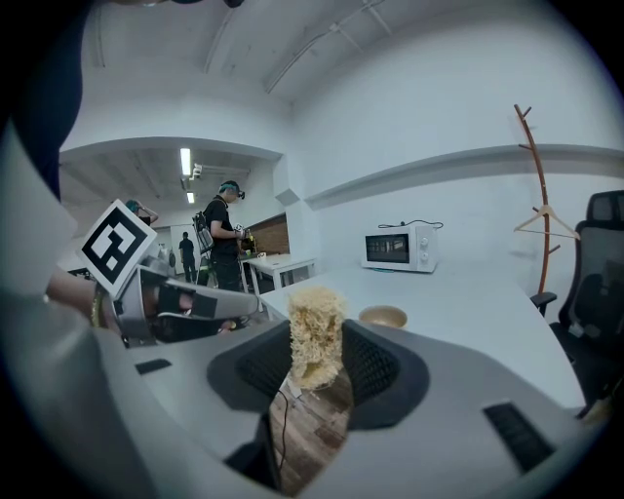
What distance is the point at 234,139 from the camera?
1.294m

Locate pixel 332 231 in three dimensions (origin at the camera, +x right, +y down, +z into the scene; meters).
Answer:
(0.182, -0.199, 1.714)

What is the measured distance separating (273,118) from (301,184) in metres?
1.070

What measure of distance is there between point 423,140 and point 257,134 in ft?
5.790

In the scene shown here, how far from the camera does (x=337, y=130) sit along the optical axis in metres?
1.288

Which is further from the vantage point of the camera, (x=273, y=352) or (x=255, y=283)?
(x=255, y=283)

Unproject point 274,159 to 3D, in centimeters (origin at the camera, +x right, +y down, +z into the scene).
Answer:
(-59.7, -123.8, 182.3)

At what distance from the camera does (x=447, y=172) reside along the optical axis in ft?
2.649

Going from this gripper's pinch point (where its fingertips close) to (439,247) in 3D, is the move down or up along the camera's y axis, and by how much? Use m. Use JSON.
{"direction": "up", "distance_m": 0.063}

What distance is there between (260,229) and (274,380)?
3507 mm

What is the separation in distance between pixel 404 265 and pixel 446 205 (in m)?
0.642

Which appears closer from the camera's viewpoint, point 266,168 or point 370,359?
point 370,359

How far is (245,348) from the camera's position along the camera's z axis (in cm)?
6.3

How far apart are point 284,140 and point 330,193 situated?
1.036m

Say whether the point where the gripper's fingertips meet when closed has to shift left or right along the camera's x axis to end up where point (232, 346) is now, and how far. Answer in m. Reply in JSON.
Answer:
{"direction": "left", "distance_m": 0.037}

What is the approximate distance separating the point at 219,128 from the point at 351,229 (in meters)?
1.840

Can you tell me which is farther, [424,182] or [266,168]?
[266,168]

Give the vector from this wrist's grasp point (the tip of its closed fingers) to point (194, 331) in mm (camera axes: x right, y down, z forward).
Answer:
(-128, 39, 15)

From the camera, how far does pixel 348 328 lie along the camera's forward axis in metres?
0.096

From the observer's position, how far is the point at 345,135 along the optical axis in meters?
1.238

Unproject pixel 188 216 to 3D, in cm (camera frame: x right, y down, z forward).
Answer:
(-456.3, -111.9, 419.0)

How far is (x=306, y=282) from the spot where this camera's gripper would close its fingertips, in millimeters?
712

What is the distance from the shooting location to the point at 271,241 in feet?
9.794

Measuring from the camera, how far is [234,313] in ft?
0.420

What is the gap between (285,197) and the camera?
189.0 centimetres

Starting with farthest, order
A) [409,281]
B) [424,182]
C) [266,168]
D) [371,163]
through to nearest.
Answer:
[266,168]
[371,163]
[424,182]
[409,281]

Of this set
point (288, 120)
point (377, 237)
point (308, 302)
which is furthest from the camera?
point (288, 120)
